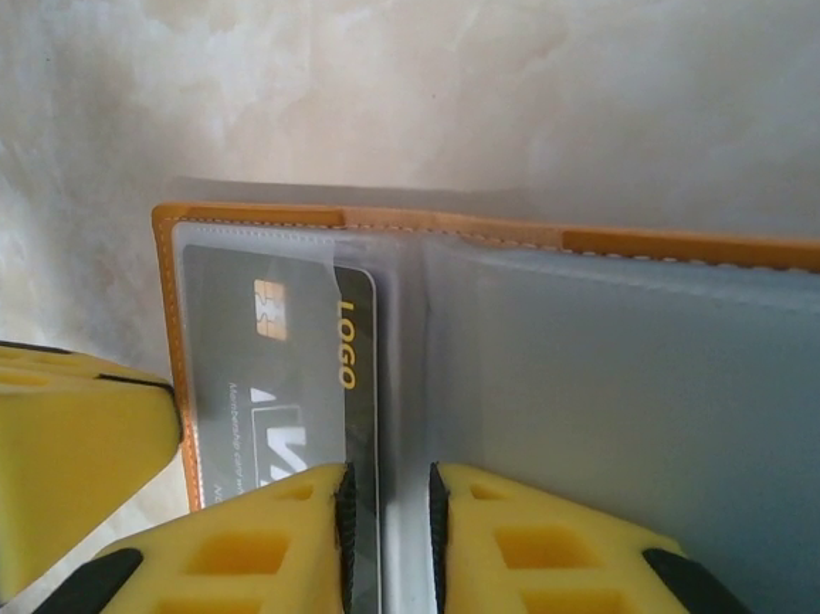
- offset from gripper axis to the card holder seen at [643, 376]: Right by 3.0 cm, up by 3.3 cm
- offset from gripper axis to the dark grey credit card: Left by 2.1 cm, up by 1.6 cm
- remaining stroke from the gripper tips to the dark grey credit card: 1.8 cm
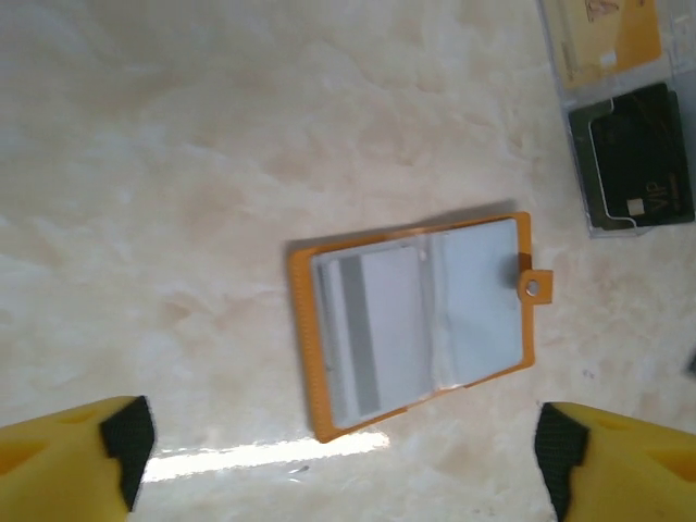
- offset from gripper axis to the black VIP card seen at [626, 136]: Right by 18.4 cm, up by 2.6 cm
- remaining stroke from the gripper tips to the black VIP card seen at [626, 136]: 21.6 cm
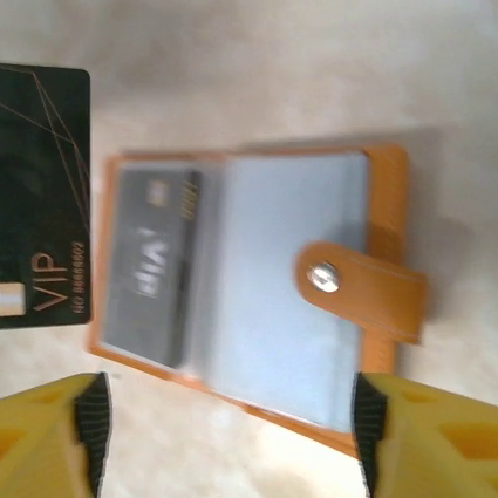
- remaining stroke from the gripper tips to the card holder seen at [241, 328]: 7.7 cm
